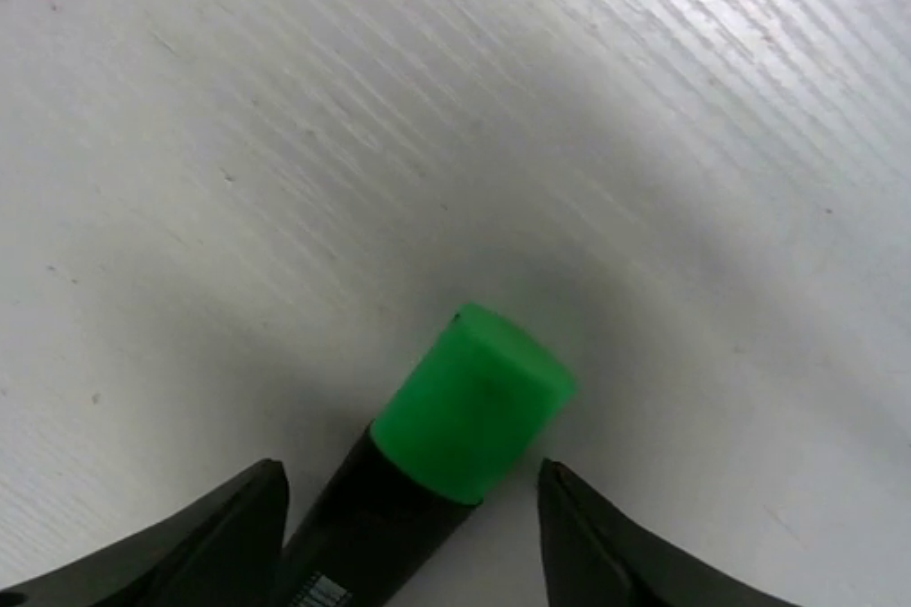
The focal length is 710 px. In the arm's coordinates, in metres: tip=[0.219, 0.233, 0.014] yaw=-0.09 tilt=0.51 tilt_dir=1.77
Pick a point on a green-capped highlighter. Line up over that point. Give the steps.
Green-capped highlighter: pixel (486, 388)
Going straight down, the gripper lands at: (410, 478)
Gap right in the picture ≈ 0.016 m
Gap up in the picture ≈ 0.026 m
Picture right, in the arm's axes = (cos(yaw), sin(yaw)) = (cos(-0.09), sin(-0.09)) = (0.996, -0.090)
Picture up, in the arm's axes = (-sin(yaw), cos(yaw)) = (0.090, 0.996)
Move = gap right × picture right + gap up × picture up = 0.016 × (0.996, -0.090) + 0.026 × (0.090, 0.996) = (0.018, 0.024) m
New position = tip + move = (0.219, 0.233) + (0.018, 0.024) = (0.237, 0.257) m
Distance to move = √(0.018² + 0.024²) = 0.030 m
Already lined up (within 0.02 m)? 0.030 ≥ 0.02, so no
